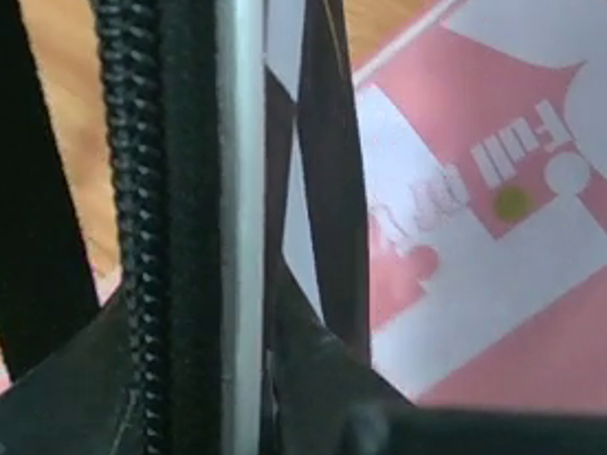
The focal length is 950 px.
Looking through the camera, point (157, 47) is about 0.07 metres away.
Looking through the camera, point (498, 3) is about 0.32 metres away.
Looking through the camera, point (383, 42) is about 0.34 metres away.
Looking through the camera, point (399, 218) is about 0.32 metres away.
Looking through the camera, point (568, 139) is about 0.30 metres away.
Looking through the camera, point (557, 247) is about 0.30 metres away.
